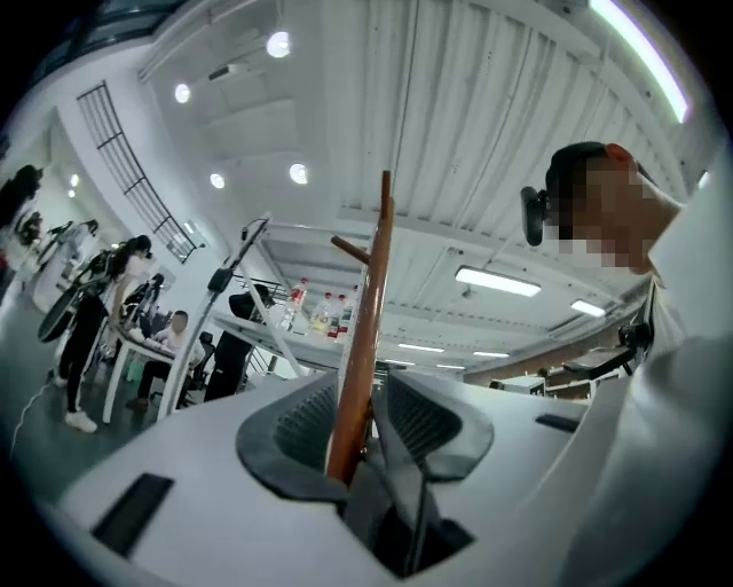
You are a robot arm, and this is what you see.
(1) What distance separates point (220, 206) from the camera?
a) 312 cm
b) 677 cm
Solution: a)
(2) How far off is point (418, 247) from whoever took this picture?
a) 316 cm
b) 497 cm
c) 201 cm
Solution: c)
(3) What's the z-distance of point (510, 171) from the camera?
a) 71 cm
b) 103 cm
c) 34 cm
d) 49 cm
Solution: b)
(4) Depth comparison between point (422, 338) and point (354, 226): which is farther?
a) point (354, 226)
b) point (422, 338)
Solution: b)
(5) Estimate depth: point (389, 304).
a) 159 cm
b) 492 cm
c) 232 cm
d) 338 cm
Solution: d)
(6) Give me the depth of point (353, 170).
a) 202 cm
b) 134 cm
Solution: b)
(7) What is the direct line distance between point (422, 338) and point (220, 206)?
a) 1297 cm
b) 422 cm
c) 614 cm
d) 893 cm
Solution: c)
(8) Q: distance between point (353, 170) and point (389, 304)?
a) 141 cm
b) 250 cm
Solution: b)
